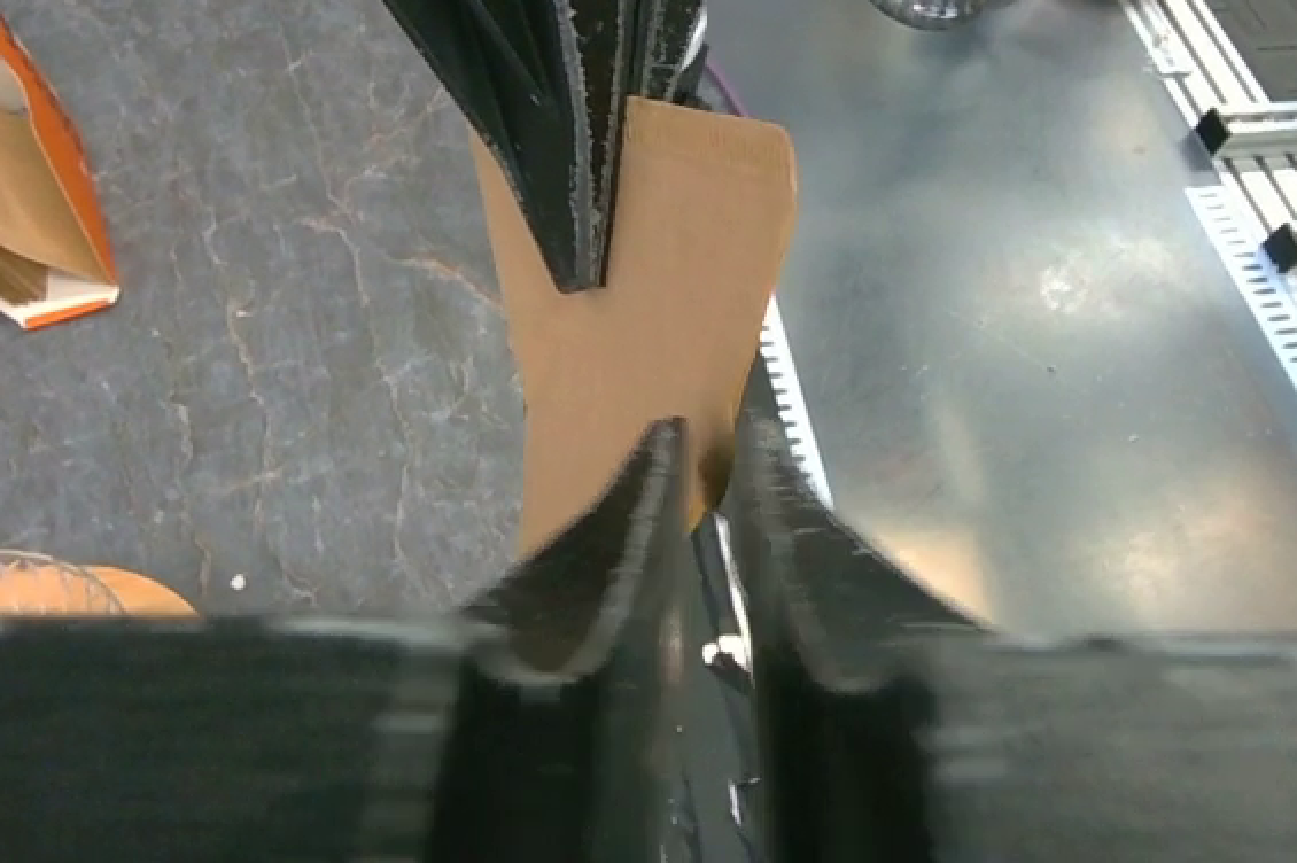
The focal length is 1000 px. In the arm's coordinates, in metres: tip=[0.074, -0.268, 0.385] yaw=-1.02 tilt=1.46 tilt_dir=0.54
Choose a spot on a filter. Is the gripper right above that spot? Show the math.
Filter: at (653, 290)
Spot straight below the gripper: (711, 438)
Gap right in the picture ≈ -0.009 m
Gap up in the picture ≈ 0.029 m
Picture right, in the arm's axes = (cos(yaw), sin(yaw)) = (cos(-1.02), sin(-1.02)) = (0.523, -0.852)
Picture up, in the arm's axes = (-sin(yaw), cos(yaw)) = (0.852, 0.523)
Move = gap right · picture right + gap up · picture up = -0.009 · (0.523, -0.852) + 0.029 · (0.852, 0.523) = (0.020, 0.023) m
New position = tip + move = (0.074, -0.268) + (0.020, 0.023) = (0.094, -0.245) m
Length of the move = √(0.020² + 0.023²) = 0.030 m
Lined up (within 0.02 m)? 0.030 ≥ 0.02, so no
